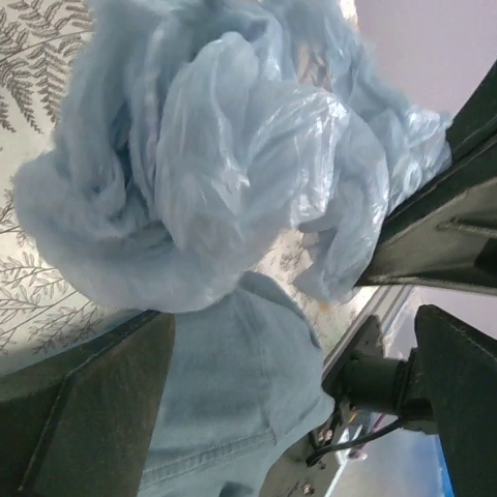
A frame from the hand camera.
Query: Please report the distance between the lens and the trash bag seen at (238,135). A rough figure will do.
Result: 10 cm
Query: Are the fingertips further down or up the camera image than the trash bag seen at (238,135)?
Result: down
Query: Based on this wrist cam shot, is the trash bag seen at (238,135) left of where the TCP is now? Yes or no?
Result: yes
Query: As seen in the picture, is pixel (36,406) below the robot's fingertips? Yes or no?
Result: yes
